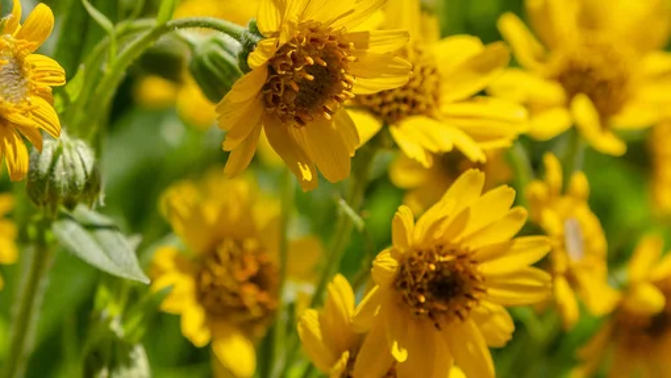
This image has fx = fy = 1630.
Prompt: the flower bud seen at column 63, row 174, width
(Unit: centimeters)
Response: My estimate is 1.5cm.

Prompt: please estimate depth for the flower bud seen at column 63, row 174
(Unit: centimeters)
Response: Estimated at 32.5cm.

